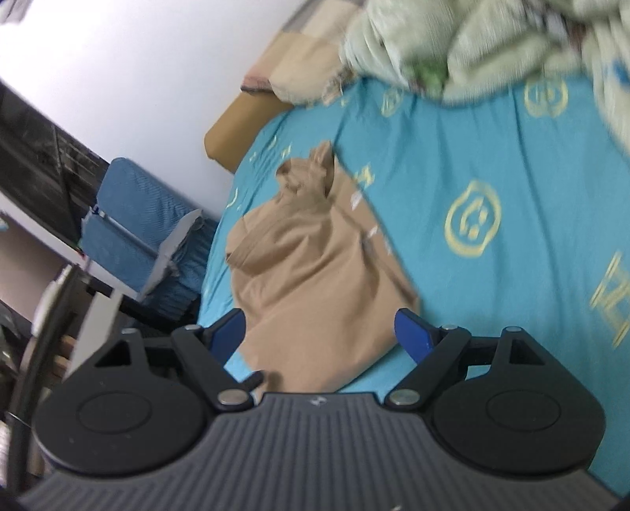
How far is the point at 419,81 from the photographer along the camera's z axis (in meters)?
0.345

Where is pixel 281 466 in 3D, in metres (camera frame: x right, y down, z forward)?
(-0.006, 0.036, 0.036)

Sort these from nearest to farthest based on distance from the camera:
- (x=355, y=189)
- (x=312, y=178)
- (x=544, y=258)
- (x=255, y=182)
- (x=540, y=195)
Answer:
1. (x=544, y=258)
2. (x=540, y=195)
3. (x=355, y=189)
4. (x=312, y=178)
5. (x=255, y=182)

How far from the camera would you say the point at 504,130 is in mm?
262

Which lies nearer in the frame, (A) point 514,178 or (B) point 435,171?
(A) point 514,178

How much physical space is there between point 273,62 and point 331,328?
2.839 feet

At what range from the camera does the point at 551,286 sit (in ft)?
0.543

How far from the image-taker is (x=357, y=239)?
12.15 inches

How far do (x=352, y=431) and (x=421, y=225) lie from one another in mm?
272

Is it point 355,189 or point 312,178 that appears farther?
point 312,178

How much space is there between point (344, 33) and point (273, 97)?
356 mm

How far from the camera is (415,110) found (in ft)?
1.400

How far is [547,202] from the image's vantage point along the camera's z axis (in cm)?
19.4

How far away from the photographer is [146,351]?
7.5 cm

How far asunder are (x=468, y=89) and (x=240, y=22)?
100.1 cm

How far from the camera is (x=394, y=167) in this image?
379mm

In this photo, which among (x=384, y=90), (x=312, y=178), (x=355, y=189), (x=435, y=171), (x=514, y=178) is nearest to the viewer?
(x=514, y=178)

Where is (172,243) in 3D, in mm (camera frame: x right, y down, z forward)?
(-645, 11, 1175)

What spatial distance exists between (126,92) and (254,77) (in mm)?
659

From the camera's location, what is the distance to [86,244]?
4.542 ft

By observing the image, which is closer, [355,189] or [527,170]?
[527,170]

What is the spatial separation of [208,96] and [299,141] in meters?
0.647

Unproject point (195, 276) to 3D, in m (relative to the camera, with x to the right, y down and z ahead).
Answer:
(-0.500, 0.144, 1.099)
